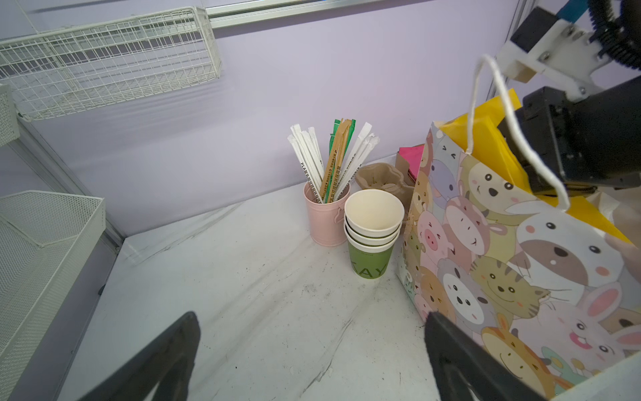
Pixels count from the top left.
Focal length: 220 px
30 inches: is pixel column 238, row 271 farther than that from the camera?
No

distance from camera to pixel column 50, row 240 (inches)?
About 15.4 inches

What's the depth of the cartoon-printed paper bag at column 502, row 260 in this frame (inches)?
About 7.3 inches

Would pixel column 457, row 159 be more than 20 inches from the camera in this shot?
No

